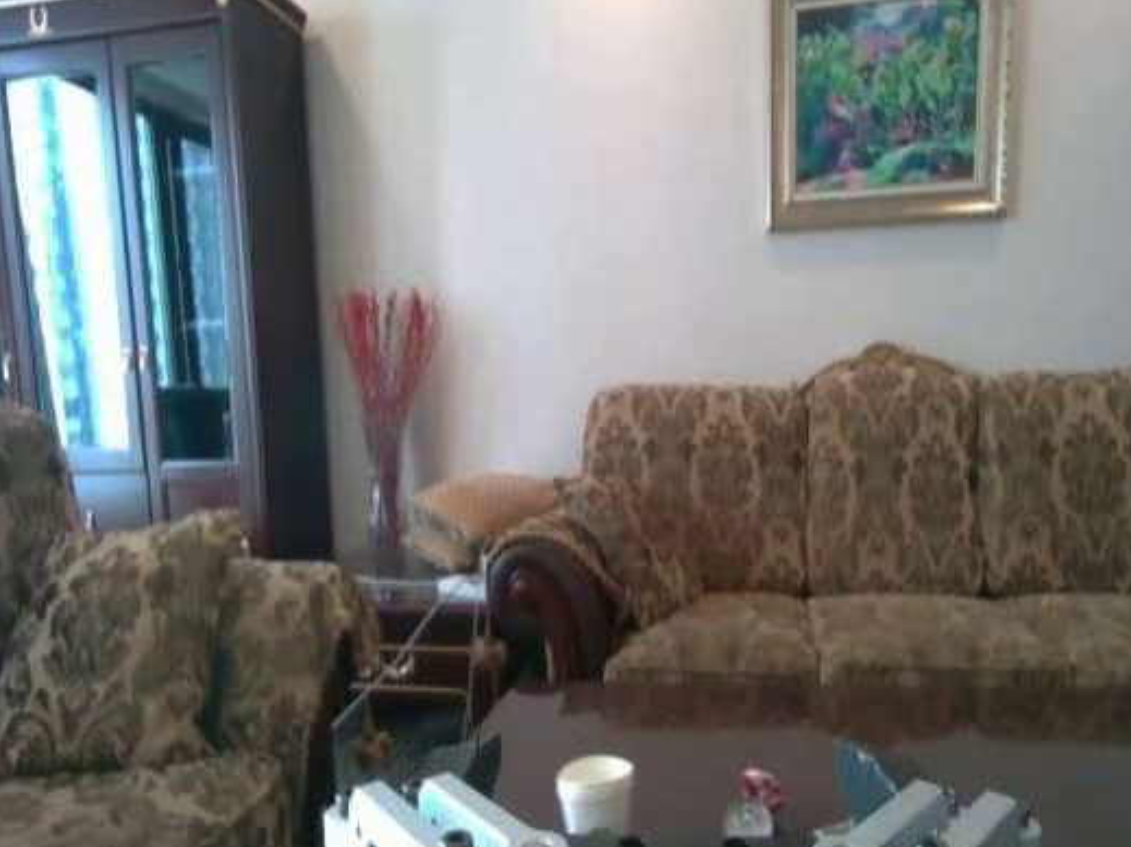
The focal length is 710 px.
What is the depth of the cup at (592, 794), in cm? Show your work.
Physical size ≈ 7.6 cm
Opposite edges: (558, 793), (630, 796)
Apparent size = √((630 − 558)² + (796 − 793)²) = 72 px
Distance = focal length × physical size / apparent size = 710 × 7.6 / 72 = 74.9 cm
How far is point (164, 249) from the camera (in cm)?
248.8
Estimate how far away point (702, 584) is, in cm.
224.6
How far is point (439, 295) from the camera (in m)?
2.719
